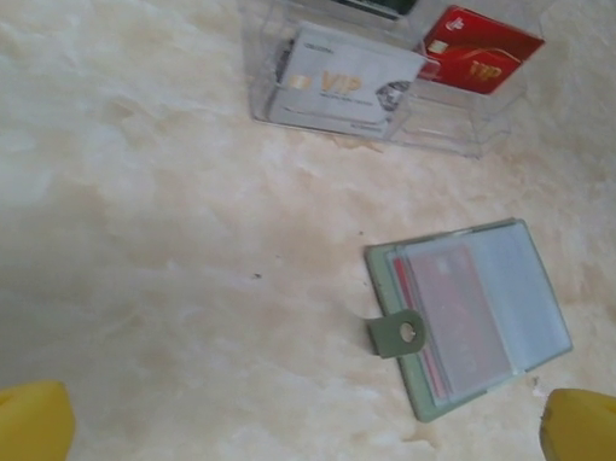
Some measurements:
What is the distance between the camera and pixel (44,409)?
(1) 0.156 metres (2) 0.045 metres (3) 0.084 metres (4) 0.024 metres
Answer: (3) 0.084 metres
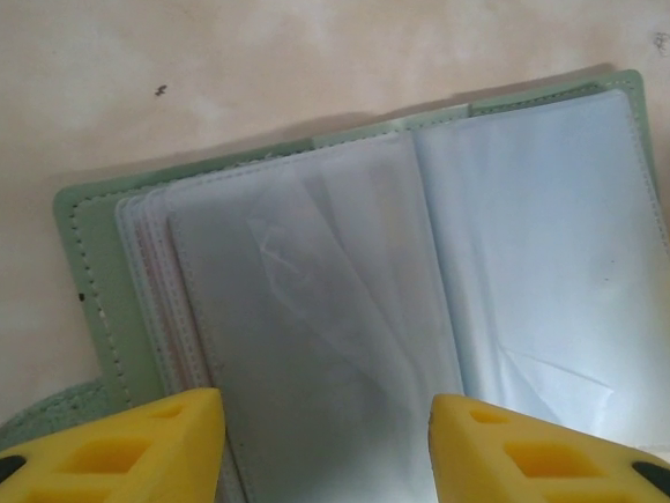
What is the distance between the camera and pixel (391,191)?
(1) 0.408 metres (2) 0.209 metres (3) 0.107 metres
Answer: (3) 0.107 metres
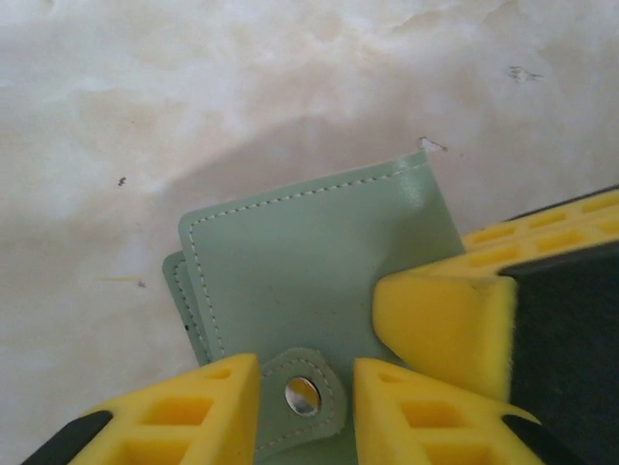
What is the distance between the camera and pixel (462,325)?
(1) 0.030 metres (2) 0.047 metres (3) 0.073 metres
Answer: (3) 0.073 metres
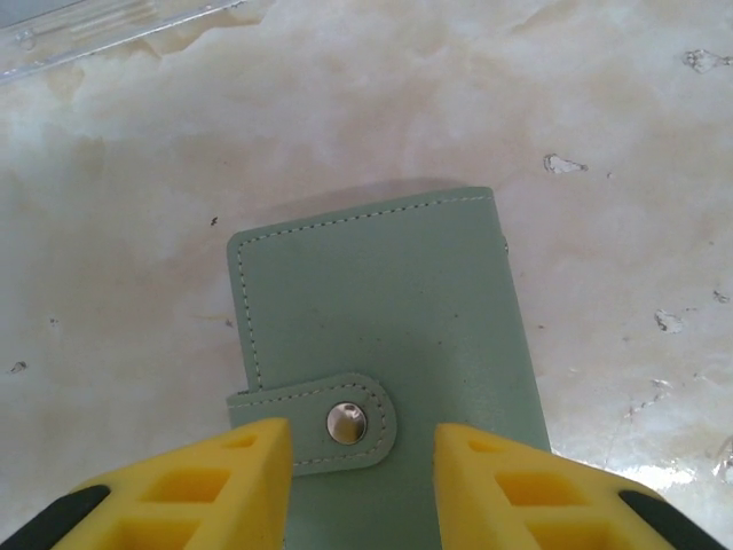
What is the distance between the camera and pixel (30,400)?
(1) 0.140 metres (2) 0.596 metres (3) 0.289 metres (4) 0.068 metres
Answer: (1) 0.140 metres
